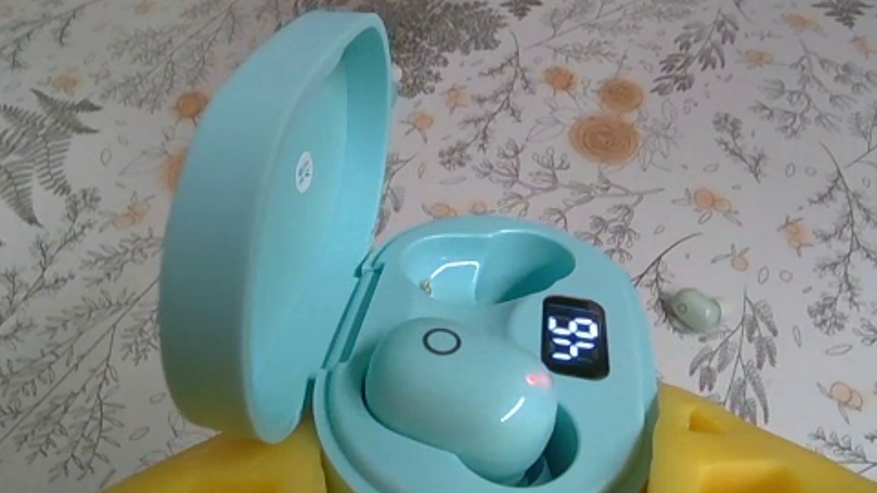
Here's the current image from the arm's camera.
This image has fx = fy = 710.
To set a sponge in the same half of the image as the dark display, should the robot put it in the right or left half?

right

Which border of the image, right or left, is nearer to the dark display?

right

